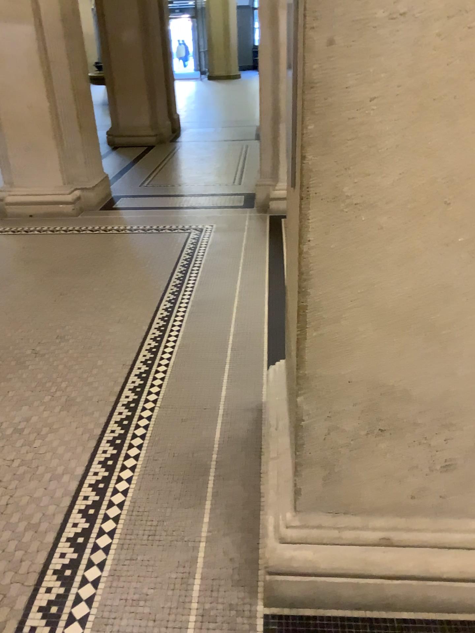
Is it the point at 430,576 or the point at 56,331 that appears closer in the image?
the point at 430,576

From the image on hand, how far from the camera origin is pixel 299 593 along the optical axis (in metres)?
1.55

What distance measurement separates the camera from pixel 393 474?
1.44 metres

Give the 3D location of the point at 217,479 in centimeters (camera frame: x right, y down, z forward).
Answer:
(-7, 66, 203)

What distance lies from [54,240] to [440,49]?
4.23 meters

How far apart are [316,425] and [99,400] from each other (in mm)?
1435

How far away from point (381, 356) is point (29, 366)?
212cm

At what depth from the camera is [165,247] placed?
14.3 ft

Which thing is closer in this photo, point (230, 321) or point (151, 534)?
point (151, 534)

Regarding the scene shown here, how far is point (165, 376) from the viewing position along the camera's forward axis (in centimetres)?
269

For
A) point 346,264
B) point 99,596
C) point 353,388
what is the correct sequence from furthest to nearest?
point 99,596 → point 353,388 → point 346,264

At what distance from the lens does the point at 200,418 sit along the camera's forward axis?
7.80 feet

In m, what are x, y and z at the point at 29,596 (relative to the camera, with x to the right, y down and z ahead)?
(-0.64, 0.88, 1.62)

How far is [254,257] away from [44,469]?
2.43m

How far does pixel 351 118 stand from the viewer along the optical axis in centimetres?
103

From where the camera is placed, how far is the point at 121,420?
2.37m

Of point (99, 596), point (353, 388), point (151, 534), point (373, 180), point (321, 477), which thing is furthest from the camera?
point (151, 534)

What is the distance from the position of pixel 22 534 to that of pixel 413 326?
1499 millimetres

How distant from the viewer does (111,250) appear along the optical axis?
4.39 metres

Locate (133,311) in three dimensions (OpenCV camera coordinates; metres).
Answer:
(-0.66, 0.01, 3.35)

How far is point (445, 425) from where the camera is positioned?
53.1 inches

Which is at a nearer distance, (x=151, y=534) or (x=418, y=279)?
(x=418, y=279)

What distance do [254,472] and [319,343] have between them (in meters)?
0.99
